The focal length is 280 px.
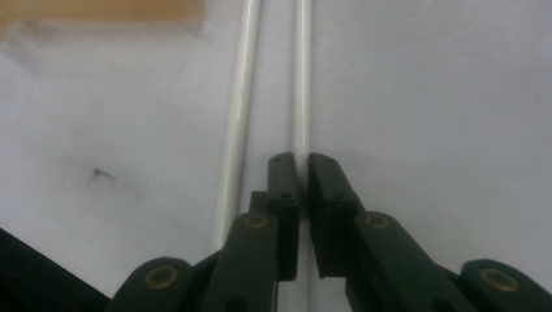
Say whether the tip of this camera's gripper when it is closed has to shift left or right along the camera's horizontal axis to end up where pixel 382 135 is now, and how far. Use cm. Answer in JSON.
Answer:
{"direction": "right", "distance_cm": 3.1}

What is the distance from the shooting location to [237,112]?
10.9 cm

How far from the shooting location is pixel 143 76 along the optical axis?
0.110m

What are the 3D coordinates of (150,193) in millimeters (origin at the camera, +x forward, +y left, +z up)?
(115, 51, -15)

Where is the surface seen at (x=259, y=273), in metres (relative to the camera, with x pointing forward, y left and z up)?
(0.051, 0.003, -0.021)

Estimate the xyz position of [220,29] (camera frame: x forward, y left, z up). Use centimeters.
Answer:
(10.6, 2.1, 4.8)

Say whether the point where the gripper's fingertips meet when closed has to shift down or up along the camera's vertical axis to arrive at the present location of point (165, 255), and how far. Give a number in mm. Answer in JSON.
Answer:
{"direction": "down", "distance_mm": 35}

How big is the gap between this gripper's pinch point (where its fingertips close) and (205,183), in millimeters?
37

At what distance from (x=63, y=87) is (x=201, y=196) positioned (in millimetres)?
70

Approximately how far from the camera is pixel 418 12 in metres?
0.101

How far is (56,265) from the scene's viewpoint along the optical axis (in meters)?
0.121

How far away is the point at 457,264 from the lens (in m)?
0.111

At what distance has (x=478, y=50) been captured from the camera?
101 mm

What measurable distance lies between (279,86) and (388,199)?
0.061 m

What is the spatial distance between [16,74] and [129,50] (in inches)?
1.90

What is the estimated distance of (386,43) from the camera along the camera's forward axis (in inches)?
4.06

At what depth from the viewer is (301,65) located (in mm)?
105

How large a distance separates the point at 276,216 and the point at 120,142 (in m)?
0.079

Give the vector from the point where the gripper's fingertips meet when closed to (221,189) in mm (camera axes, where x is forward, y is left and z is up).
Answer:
(1, 30, -7)

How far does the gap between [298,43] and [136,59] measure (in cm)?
6.3

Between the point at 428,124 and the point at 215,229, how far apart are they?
92 millimetres

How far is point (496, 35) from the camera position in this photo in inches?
3.96
